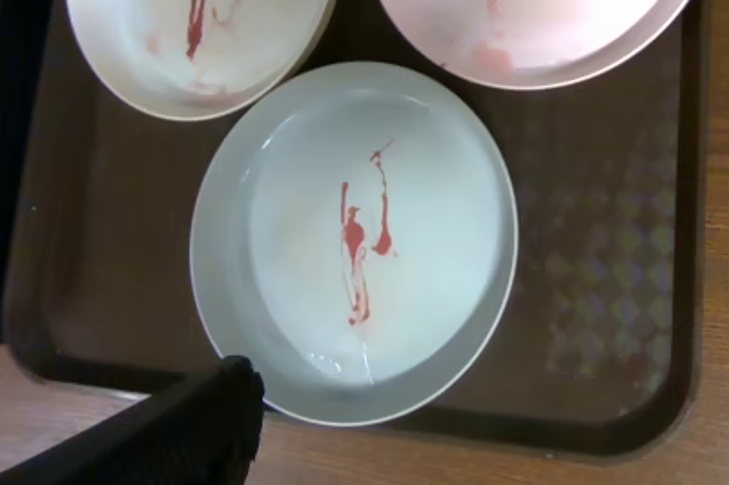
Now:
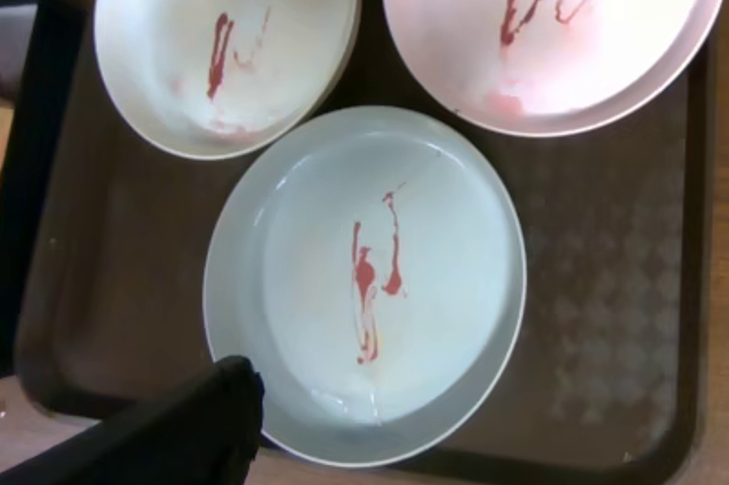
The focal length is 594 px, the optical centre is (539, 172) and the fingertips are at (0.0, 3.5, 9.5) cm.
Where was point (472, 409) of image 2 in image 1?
[465, 367]
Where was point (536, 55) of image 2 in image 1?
[525, 6]
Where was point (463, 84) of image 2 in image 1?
[450, 38]
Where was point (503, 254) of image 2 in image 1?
[494, 211]
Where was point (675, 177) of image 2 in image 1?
[668, 130]
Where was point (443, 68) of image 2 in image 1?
[429, 22]
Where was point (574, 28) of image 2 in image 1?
out of view
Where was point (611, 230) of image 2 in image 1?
[603, 185]
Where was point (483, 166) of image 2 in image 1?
[473, 122]
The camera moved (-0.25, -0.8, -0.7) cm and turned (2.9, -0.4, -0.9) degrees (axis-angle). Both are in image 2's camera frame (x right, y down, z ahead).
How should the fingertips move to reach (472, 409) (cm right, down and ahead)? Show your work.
Same point in image 1: (465, 367)
Lens distortion: small, but the shift is too small to rely on once the turn is undone
Depth ≈ 28.5 cm
Right of the camera = (x − centre x) × depth / focal length = (472 − 539) × 28.5 / 594 = -3.2 cm
Down from the camera = (y − centre y) × depth / focal length = (409 − 172) × 28.5 / 594 = 11.4 cm
From the fingertips = (right, down, depth) − fingertips = (-3.2, 11.4, 28.5) − (0.0, 3.5, 9.5) = (-3.2, 7.9, 19.0) cm
Between the fingers? no
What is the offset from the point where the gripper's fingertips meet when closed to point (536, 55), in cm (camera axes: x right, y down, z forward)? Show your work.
Same point in image 1: (525, 6)
Lens distortion: small
With the camera's turn undone = (525, 6) rotated by (-2.9, 0.4, 0.9) degrees = (532, 38)
Parallax in y = 38 − 55 = -17 px
Pixels from centre = 38 − 172 = -134 px
Depth = (focal length × move down − pixels from centre × move ahead) / parallax = (594 × (-0.8) − (-134) × (-0.7)) / (-17) = (-475.2 − 93.8) / (-17) = -569 / (-17) = 33.5 cm
Right of the camera = (x − centre x) × depth / focal length = (536 − 539) × 33.5 / 594 = -0.2 cm
Down from the camera = (y − centre y) × depth / focal length = (55 − 172) × 33.5 / 594 = -6.6 cm
From the fingertips = (right, down, depth) − fingertips = (-0.2, -6.6, 33.5) − (0.0, 3.5, 9.5) = (-0.2, -10.1, 24.0) cm
Between the fingers? no
